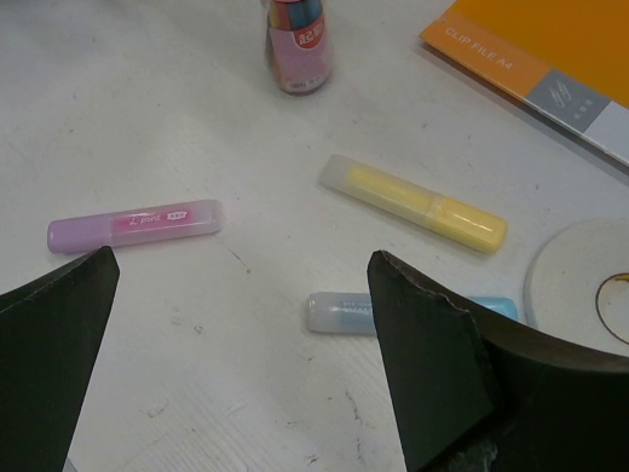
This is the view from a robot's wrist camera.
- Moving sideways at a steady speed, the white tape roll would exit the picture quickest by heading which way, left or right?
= right
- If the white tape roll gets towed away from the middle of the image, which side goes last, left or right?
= left
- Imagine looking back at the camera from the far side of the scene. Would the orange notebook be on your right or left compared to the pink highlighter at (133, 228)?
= left
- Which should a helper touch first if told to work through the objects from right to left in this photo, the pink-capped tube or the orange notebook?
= the orange notebook
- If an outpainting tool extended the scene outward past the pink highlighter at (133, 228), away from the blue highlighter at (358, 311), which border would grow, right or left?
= left
